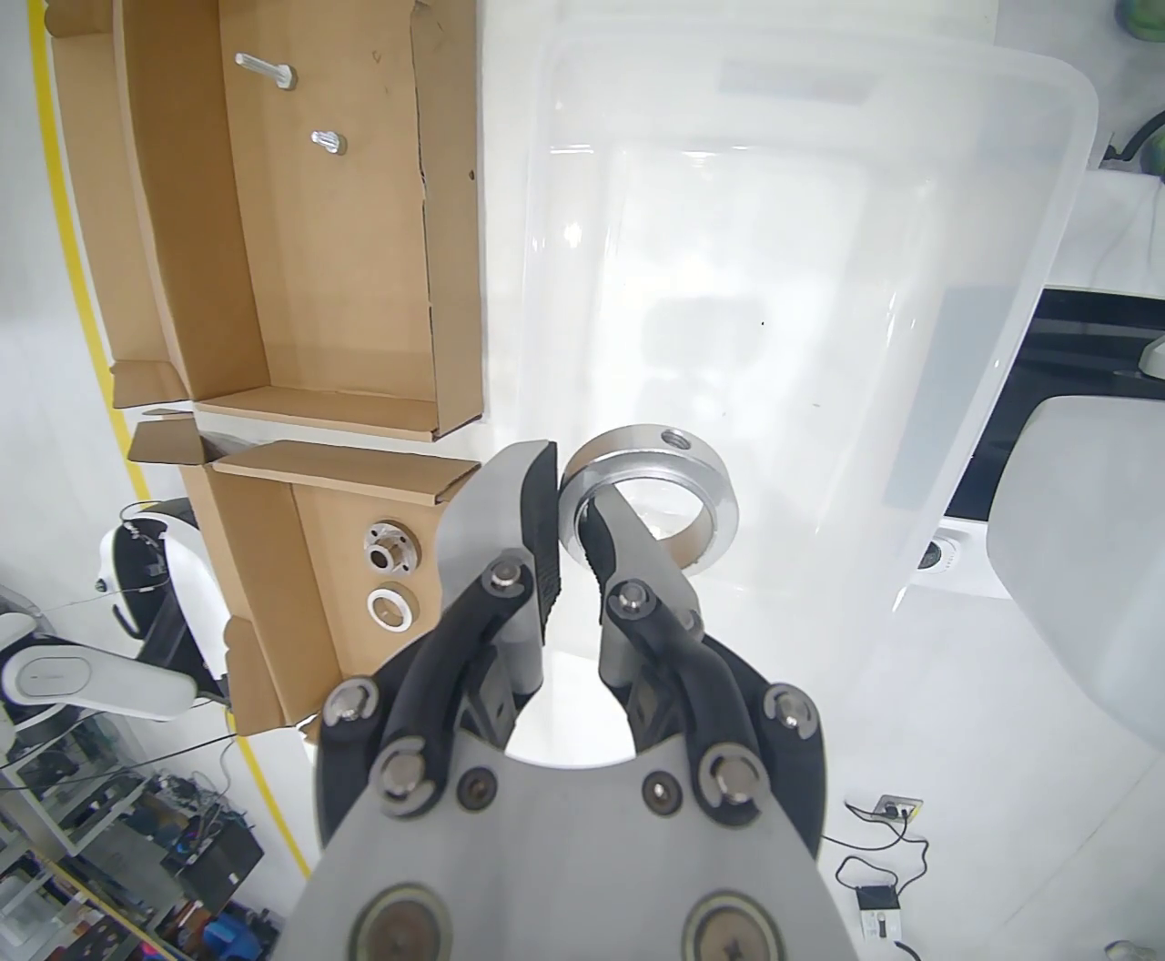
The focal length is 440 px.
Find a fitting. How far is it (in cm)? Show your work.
Pixel: (393, 542)
Edge pixels: (365, 546), (419, 549)
Size in pixels = √((419 − 365)² + (549 − 546)²) = 54 px
Physical size ≈ 4.6 cm
Distance = focal length × physical size / size in pixels = 440 × 4.6 / 54 = 37.5 cm
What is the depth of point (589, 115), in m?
0.241
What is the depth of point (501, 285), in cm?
28.9
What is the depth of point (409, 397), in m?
0.339
